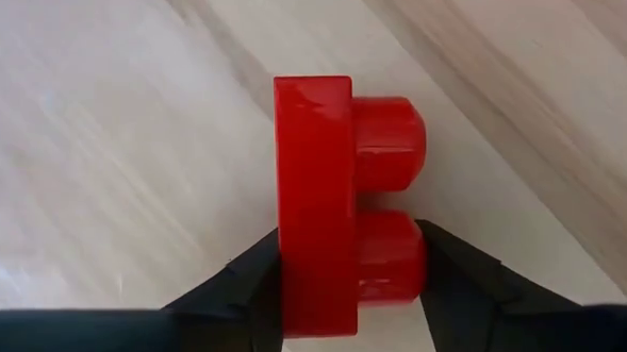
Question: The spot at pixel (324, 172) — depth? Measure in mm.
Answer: about 80 millimeters

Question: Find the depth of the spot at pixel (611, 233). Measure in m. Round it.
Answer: about 0.10 meters

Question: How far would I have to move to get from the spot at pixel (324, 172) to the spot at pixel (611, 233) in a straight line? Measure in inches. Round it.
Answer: about 4 inches

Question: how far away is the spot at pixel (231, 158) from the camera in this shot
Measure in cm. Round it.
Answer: about 12 centimeters

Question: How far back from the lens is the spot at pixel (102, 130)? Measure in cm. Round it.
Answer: about 12 centimeters

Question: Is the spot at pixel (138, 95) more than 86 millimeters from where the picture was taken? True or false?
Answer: true

